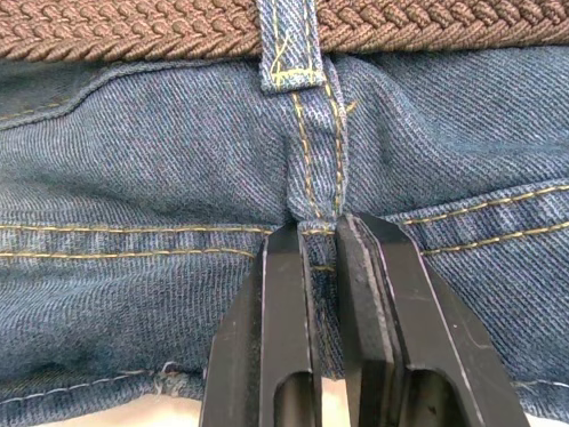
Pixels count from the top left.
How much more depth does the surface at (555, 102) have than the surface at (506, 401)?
~0.034 metres
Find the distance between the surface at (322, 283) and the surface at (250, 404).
~0.042 metres
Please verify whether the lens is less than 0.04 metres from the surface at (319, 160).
no
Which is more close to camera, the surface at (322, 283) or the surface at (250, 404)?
the surface at (250, 404)
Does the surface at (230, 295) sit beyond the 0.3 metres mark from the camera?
no
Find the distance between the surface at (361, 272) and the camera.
~0.075 metres
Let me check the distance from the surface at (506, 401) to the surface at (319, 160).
~0.055 metres
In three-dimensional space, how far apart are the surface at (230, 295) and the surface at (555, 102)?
~0.081 metres
